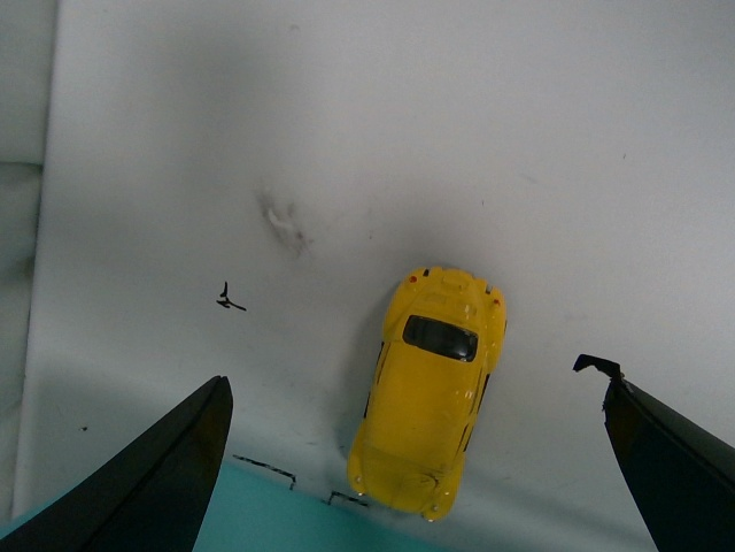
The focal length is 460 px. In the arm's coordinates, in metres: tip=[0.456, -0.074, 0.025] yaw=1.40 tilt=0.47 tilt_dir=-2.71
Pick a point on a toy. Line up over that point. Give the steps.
Toy: pixel (445, 319)
Where the gripper would land: (441, 318)
Offset right in the image ≈ 0.001 m
Offset up in the image ≈ -0.001 m
Image right, in the arm's axes = (cos(yaw), sin(yaw)) = (cos(1.40), sin(1.40)) = (0.170, 0.985)
Image up, in the arm's axes = (-sin(yaw), cos(yaw)) = (-0.985, 0.170)
Move = offset right × image right + offset up × image up = 0.001 × (0.170, 0.985) + (-0.001) × (-0.985, 0.170) = (0.001, 0.001) m
Goal = tip + move = (0.456, -0.074) + (0.001, 0.001) = (0.457, -0.073) m
Length of the move = √(0.001² + 0.001²) = 0.001 m
Lined up before the move (within 0.02 m)? 0.001 < 0.02, so yes
